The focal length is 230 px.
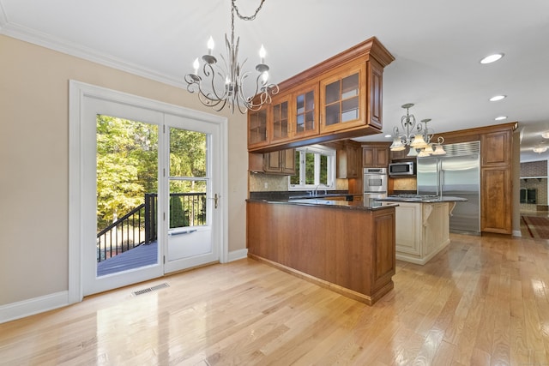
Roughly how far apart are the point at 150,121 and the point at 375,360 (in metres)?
3.17

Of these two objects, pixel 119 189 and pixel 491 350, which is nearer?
pixel 491 350

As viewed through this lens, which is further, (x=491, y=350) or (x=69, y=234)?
(x=69, y=234)

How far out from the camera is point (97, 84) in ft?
8.04

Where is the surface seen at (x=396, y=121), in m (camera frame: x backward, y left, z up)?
(-4.76, -2.49, 1.26)

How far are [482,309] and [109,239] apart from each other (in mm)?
4165

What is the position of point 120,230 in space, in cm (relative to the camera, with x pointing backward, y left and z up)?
(-312, 205, -63)

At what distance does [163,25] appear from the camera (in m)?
1.97

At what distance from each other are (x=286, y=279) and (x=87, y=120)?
9.22 feet

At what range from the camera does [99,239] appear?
268 centimetres

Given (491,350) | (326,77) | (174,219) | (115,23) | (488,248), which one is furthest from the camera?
(488,248)

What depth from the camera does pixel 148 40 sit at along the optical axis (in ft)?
7.18

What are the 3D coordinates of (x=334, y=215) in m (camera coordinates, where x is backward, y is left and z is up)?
(-2.60, -0.66, -0.36)

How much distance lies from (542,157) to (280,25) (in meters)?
14.6

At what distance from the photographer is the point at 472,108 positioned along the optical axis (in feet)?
13.1

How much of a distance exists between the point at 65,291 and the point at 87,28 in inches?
95.5

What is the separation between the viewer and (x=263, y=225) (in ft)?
11.5

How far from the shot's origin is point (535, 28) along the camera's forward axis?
1.97 m

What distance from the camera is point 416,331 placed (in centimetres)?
183

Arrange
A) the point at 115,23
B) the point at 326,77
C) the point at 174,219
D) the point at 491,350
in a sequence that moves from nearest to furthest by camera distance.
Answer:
the point at 491,350, the point at 115,23, the point at 326,77, the point at 174,219

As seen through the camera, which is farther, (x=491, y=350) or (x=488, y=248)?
(x=488, y=248)

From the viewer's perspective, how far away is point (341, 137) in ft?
8.91

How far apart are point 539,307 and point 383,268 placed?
4.47 feet
